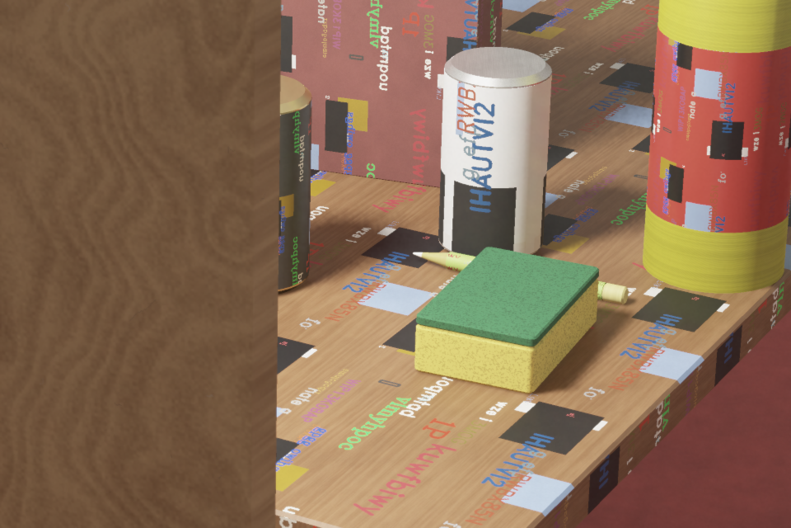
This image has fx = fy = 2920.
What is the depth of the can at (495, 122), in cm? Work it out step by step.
True span ≈ 12.4 cm
Opposite edges: (491, 246), (498, 47)
Span in the image = √((498 - 491)² + (246 - 47)²) = 199 px
Distance from the camera = focal length × true span / span in the image = 2920 × 12.4 / 199 = 181.9 cm
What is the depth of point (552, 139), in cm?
201.3
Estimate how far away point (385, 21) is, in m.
1.891
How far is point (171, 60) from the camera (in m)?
1.126
